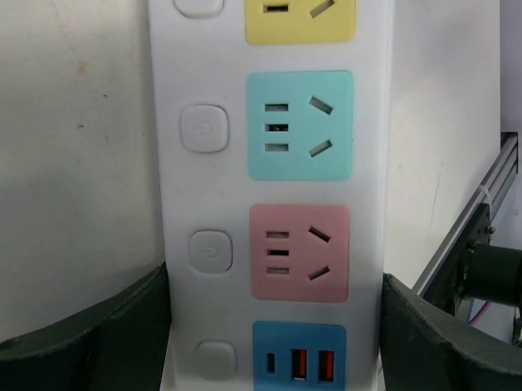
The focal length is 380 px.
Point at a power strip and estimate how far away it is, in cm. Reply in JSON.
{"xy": [272, 86], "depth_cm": 11.3}
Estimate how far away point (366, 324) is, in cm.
12.7
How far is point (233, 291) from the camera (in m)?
0.131
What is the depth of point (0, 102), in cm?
10.7
